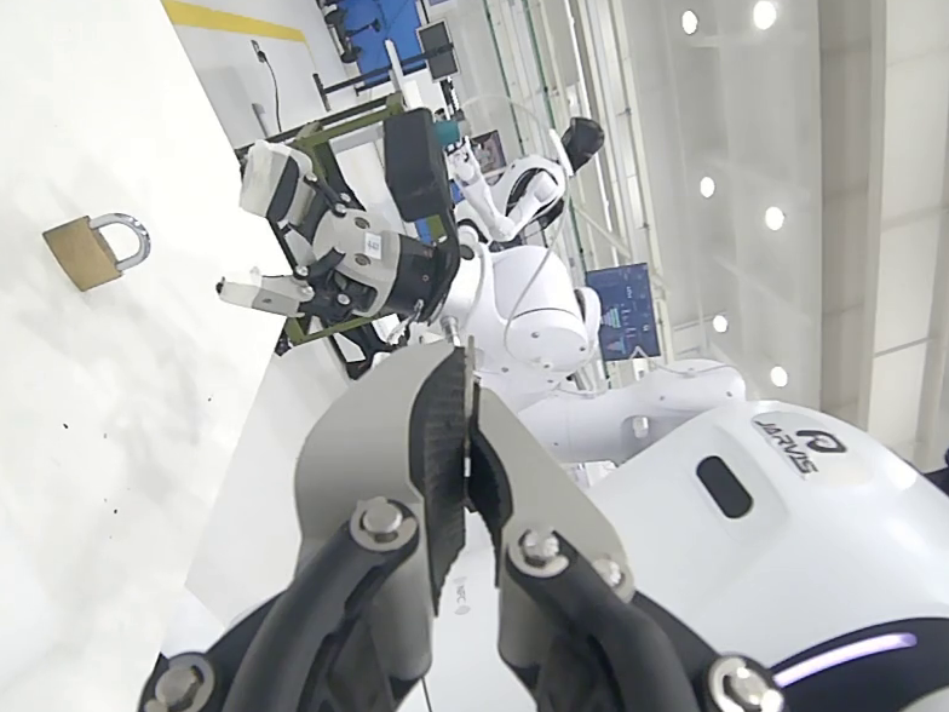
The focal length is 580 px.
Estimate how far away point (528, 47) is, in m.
5.545
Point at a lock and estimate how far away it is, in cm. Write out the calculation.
Location: (95, 253)
Edge pixels: (88, 217), (113, 280)
Span in the image = sqrt((113 - 88)**2 + (280 - 217)**2) = 68 px
Physical span ~ 4.3 cm
Distance from the camera = focal length * physical span / span in the image = 580 * 4.3 / 68 = 36.7 cm
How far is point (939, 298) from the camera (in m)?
3.972
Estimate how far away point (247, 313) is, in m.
0.657
